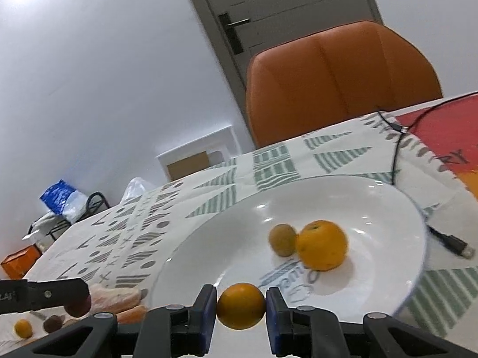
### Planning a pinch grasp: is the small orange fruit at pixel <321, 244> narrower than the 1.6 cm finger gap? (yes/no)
No

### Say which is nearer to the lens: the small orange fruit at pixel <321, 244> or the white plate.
The small orange fruit

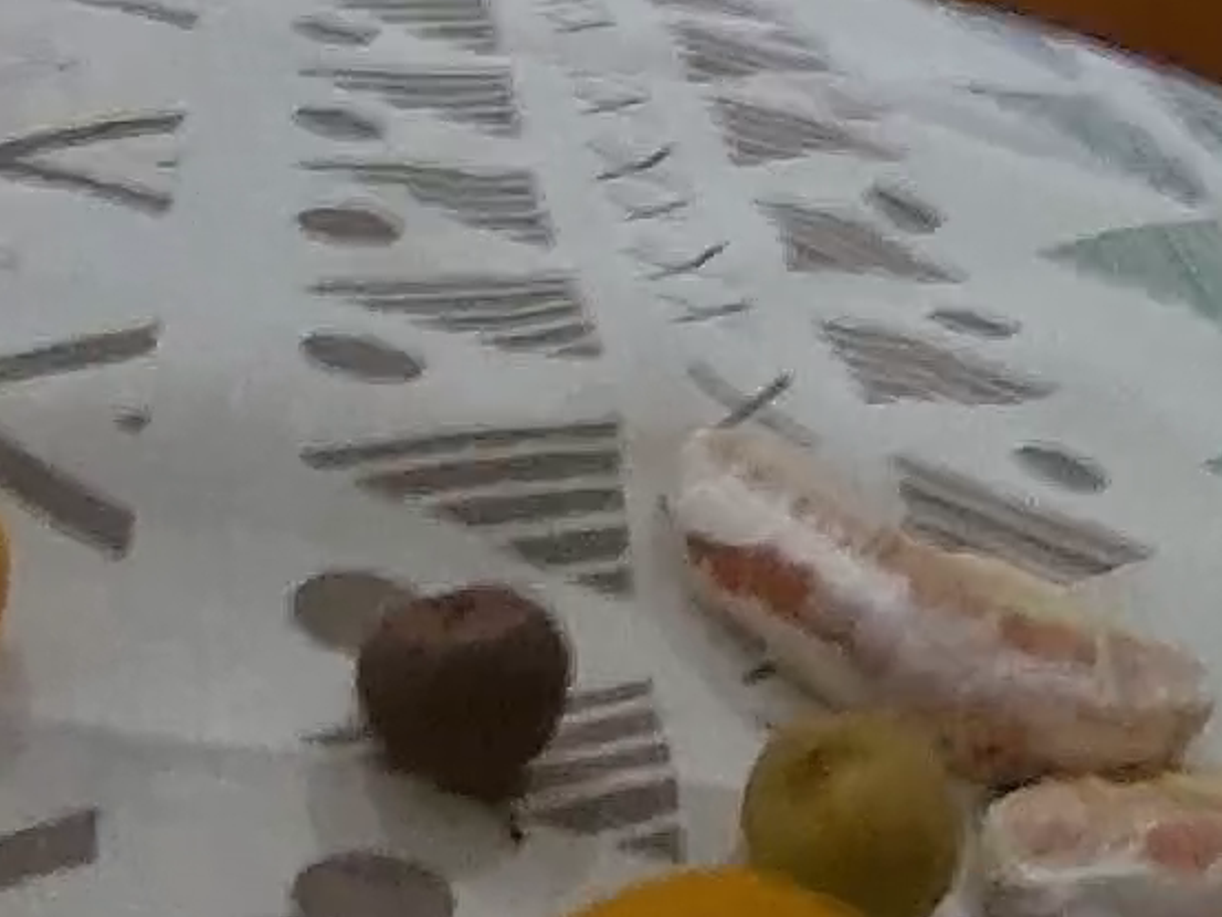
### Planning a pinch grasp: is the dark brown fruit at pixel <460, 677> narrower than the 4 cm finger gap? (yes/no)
Yes

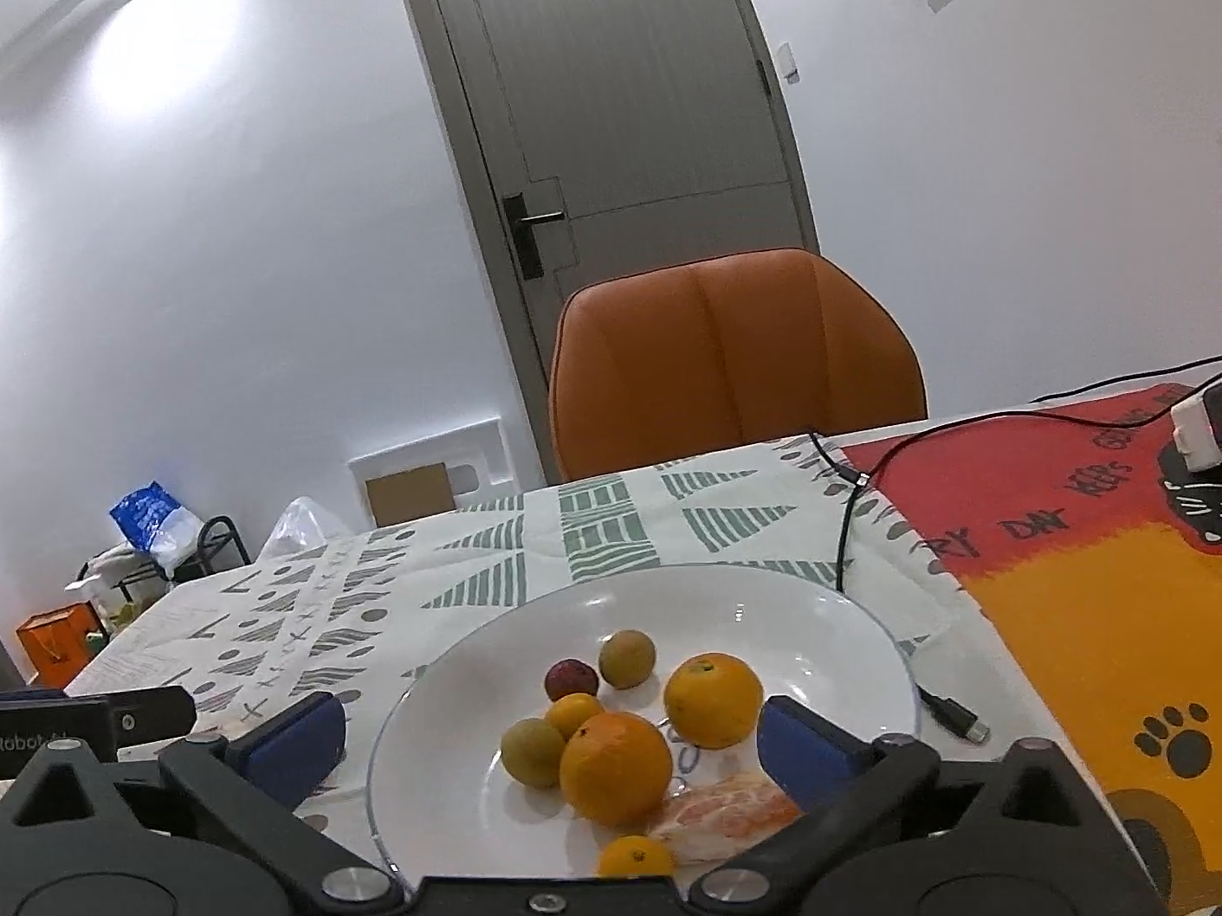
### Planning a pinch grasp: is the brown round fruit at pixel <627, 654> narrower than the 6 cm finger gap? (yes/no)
Yes

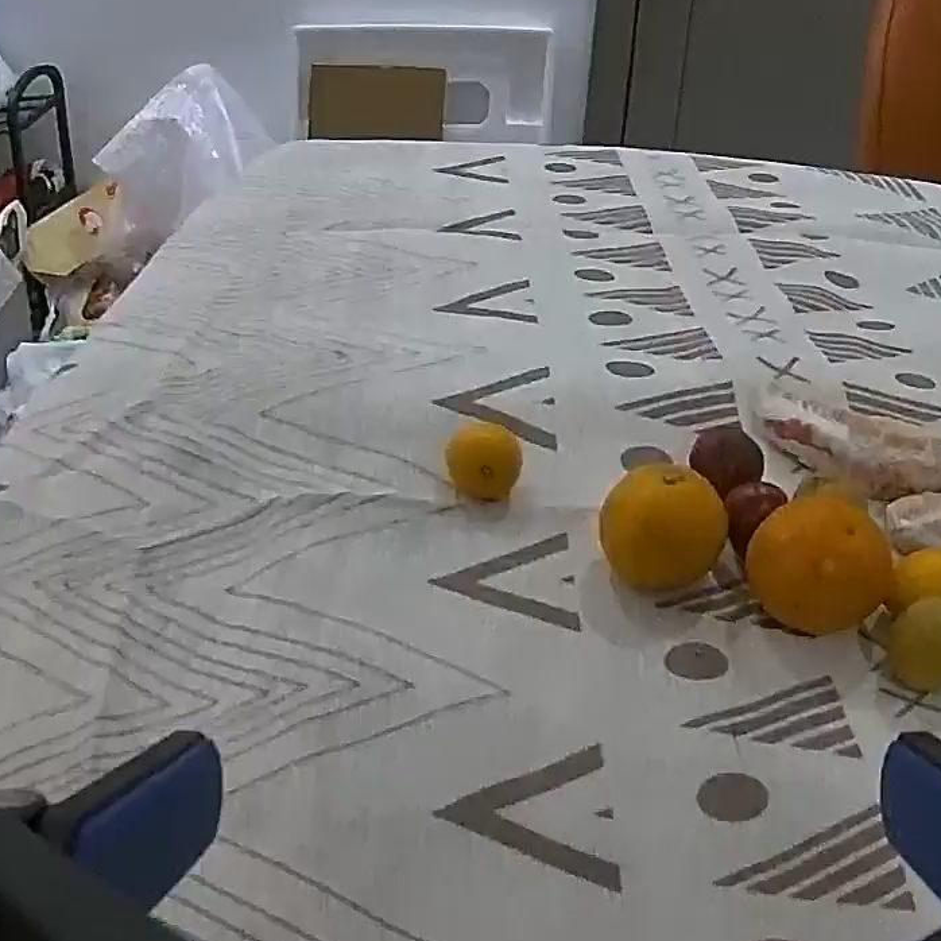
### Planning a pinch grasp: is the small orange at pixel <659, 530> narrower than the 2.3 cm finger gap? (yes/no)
No

